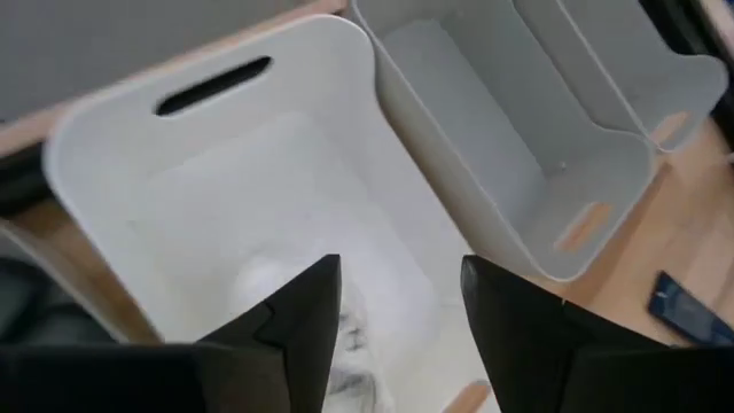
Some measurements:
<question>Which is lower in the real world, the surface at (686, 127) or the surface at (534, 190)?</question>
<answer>The surface at (534, 190).</answer>
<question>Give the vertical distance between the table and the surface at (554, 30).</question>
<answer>70 millimetres.</answer>
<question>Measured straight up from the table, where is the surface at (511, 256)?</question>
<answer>72 millimetres.</answer>
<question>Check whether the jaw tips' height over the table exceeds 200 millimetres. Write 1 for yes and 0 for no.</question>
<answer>0.</answer>
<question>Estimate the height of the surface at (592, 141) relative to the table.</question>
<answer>50 millimetres.</answer>
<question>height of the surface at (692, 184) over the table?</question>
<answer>0 millimetres.</answer>
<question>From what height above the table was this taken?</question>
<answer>220 millimetres.</answer>
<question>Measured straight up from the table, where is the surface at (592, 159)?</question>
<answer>44 millimetres.</answer>
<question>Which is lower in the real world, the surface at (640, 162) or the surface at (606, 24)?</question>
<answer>The surface at (606, 24).</answer>
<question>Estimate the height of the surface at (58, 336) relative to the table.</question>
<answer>22 millimetres.</answer>
